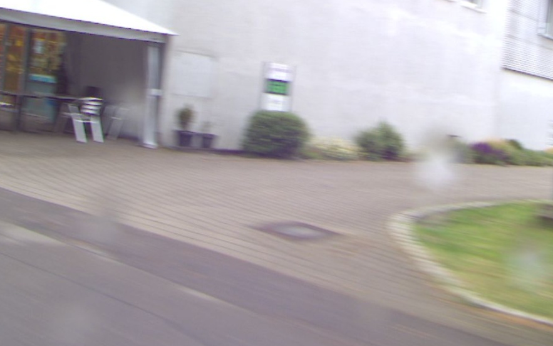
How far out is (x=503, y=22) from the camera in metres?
20.4

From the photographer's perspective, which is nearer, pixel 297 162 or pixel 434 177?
pixel 297 162

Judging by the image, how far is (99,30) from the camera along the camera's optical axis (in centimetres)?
1069

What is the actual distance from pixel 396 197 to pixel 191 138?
429cm

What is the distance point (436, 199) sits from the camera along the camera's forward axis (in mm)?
10257

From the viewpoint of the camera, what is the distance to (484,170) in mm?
17020

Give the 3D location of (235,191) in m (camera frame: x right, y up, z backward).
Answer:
(-0.56, -0.24, -8.78)

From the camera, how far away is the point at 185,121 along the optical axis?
12013 millimetres

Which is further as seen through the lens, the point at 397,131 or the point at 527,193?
the point at 397,131

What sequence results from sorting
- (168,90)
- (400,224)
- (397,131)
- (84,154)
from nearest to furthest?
(400,224)
(84,154)
(168,90)
(397,131)

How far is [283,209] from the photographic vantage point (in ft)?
25.7

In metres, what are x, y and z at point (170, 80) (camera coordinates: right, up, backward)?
(-2.07, 1.75, -12.19)

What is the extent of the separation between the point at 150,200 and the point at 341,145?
751cm

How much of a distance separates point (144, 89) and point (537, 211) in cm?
771

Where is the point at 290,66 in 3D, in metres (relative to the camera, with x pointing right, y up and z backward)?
(0.33, 2.38, -14.23)

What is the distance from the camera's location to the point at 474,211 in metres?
9.58

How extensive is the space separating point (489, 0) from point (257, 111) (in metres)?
10.4

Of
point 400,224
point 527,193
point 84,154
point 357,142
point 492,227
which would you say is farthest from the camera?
point 357,142

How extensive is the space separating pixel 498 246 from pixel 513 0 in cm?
1644

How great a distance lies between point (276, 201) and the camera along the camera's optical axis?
8291mm

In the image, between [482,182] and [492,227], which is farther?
[482,182]

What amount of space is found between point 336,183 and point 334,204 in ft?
6.87

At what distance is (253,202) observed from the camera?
8113 millimetres
